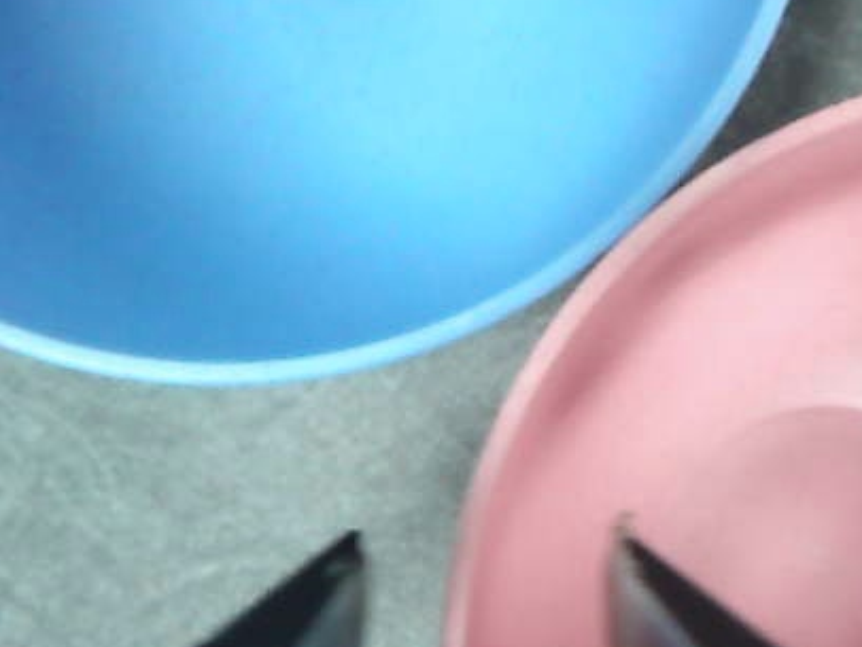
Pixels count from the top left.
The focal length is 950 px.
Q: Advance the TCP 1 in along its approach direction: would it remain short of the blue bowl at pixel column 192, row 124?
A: yes
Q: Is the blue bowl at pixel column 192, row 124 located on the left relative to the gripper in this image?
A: yes
